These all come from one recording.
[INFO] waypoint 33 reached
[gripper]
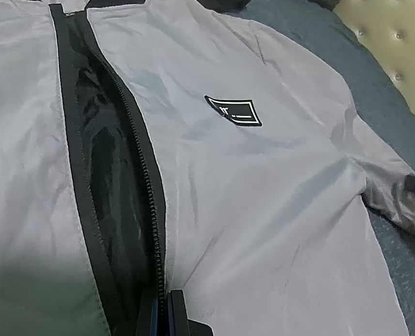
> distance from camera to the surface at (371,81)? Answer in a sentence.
Along the camera's viewing axis, the surface at (371,81) is 0.61 metres out.
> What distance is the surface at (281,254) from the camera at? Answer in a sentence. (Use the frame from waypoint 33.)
The depth of the surface at (281,254) is 0.16 metres.
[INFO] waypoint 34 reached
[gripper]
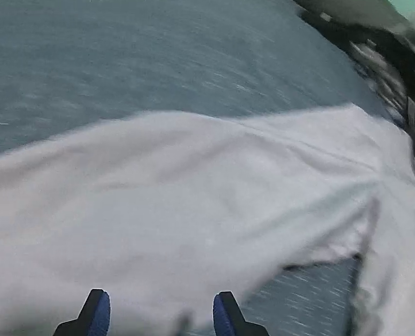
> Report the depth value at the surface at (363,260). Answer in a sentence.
The photo places the surface at (363,260) at a depth of 0.24 metres.
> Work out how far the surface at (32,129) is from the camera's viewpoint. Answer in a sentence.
The surface at (32,129) is at a depth of 0.18 metres.
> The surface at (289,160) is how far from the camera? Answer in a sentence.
Seen from the camera, the surface at (289,160) lies at a depth of 0.25 metres.
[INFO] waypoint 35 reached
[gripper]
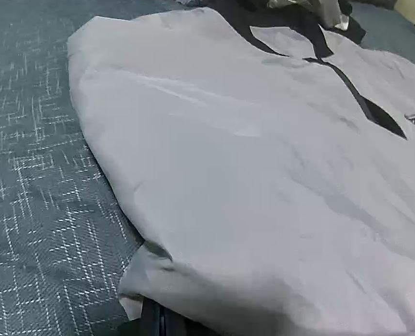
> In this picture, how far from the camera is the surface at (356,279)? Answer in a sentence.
Relative to the camera, the surface at (356,279) sits at a depth of 0.13 metres.
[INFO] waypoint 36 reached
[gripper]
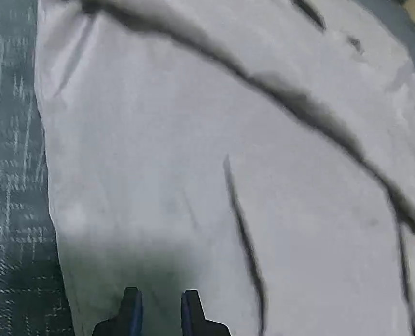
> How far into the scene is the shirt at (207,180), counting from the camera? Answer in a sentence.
From where the picture was taken, the shirt at (207,180) is about 0.15 metres away.
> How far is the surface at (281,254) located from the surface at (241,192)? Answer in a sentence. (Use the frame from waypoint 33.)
A string stretched from the surface at (281,254) to the surface at (241,192) would measure 0.04 metres.
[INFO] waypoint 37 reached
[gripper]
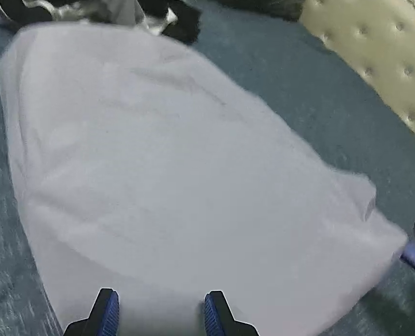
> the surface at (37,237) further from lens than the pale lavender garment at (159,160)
No.
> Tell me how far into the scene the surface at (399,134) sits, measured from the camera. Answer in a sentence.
Relative to the camera, the surface at (399,134) sits at a depth of 0.63 metres.
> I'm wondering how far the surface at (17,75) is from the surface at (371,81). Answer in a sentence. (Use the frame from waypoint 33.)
The segment joining the surface at (371,81) and the surface at (17,75) has a length of 0.70 metres.
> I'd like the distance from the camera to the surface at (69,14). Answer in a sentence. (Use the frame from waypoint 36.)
The z-distance from the camera to the surface at (69,14) is 0.15 metres.
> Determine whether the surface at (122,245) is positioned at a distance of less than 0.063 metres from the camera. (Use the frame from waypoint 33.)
No.
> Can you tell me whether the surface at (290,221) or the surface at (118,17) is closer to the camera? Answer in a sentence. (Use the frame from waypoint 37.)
Out of the surface at (290,221) and the surface at (118,17), closest to the camera is the surface at (290,221).
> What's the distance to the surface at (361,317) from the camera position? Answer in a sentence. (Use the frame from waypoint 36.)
Seen from the camera, the surface at (361,317) lies at a depth of 0.17 metres.
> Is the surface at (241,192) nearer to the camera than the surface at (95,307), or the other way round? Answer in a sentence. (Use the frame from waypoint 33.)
In the depth comparison of the surface at (95,307) and the surface at (241,192), the closer one is the surface at (95,307).
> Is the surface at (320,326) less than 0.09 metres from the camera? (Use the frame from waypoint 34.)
No.
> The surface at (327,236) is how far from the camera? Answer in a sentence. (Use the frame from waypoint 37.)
From the lens, the surface at (327,236) is about 0.18 metres away.
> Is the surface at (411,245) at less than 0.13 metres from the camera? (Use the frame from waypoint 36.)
No.
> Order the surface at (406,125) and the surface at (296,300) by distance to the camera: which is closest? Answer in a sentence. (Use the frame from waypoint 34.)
Between the surface at (296,300) and the surface at (406,125), the nearer to the camera turns out to be the surface at (296,300).
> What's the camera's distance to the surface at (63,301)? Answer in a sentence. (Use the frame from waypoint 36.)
The surface at (63,301) sits 0.10 metres from the camera.
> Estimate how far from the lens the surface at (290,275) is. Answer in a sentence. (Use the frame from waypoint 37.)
The camera sees the surface at (290,275) at a depth of 0.16 metres.
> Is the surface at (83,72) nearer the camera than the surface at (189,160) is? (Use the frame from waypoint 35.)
No.
